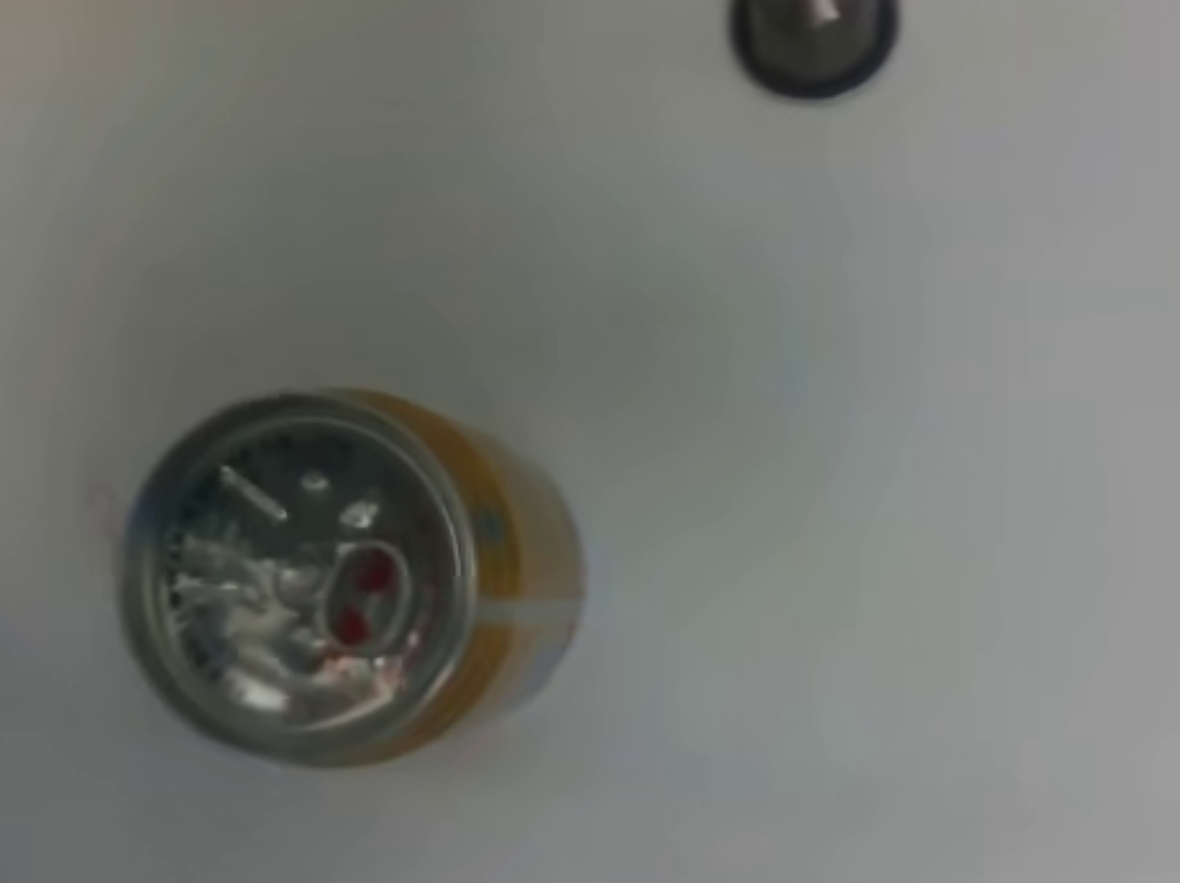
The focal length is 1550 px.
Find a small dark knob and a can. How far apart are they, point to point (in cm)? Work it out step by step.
Small dark knob: pixel (815, 8), depth ≈ 31.8 cm
Can: pixel (354, 574), depth ≈ 24.6 cm
Difference across the image ≈ 14.0 cm
Depth difference = 31.8 − 24.6 = 7.2 cm
Distance = √(difference across the image² + depth difference²) = √(14.0² + 7.2²) = 15.7 cm
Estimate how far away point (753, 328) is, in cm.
33.0
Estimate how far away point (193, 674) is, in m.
0.250
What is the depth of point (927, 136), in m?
0.328
